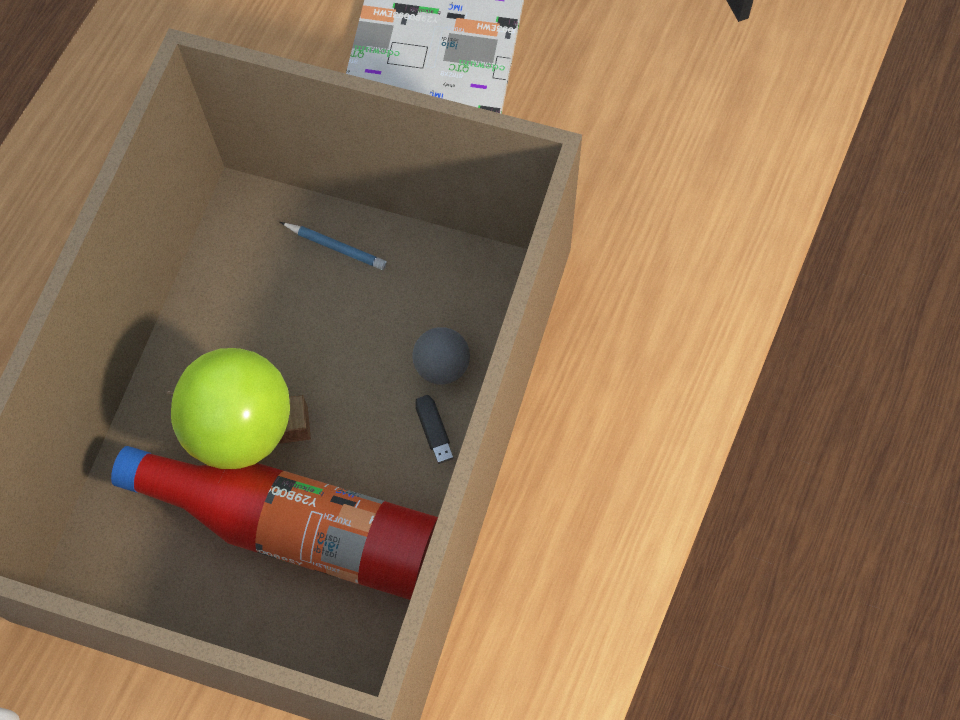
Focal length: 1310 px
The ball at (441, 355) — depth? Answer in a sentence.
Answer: The camera is separated from the ball at (441, 355) by 95.8cm.
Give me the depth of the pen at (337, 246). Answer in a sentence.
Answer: From where the picture was taken, the pen at (337, 246) is about 103.1cm away.
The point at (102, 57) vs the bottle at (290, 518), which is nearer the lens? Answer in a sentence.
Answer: Between the point at (102, 57) and the bottle at (290, 518), the one closer to the camera is the bottle at (290, 518).
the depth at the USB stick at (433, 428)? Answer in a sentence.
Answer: The USB stick at (433, 428) lies at roughly 97.3cm from the camera.
